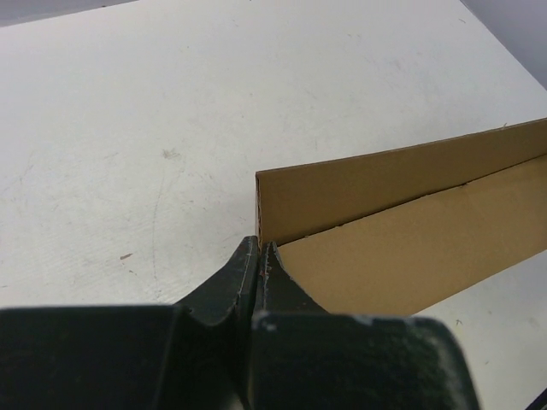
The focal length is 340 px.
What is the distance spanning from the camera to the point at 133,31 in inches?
18.02

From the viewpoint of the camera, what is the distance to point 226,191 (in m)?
0.392

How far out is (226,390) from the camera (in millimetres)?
66

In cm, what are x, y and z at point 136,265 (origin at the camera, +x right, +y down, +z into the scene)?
(-13.9, 5.8, 34.4)

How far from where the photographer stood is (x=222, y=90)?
44.6 centimetres

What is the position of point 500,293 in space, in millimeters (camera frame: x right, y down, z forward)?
(276, 102, 401)

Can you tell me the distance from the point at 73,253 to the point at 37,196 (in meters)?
0.077

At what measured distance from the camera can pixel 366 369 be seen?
0.030 m

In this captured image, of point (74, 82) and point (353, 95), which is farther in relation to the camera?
point (353, 95)

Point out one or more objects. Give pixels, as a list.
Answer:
- box (410, 248)

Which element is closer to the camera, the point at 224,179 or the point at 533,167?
the point at 533,167

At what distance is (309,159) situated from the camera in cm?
42.8

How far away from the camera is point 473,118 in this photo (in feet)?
1.663

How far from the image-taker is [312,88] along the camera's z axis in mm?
474

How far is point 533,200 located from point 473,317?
194mm

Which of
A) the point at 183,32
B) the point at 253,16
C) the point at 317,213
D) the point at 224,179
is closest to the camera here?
the point at 317,213

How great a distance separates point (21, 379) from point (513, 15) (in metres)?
0.839

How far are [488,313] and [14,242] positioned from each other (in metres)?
0.521
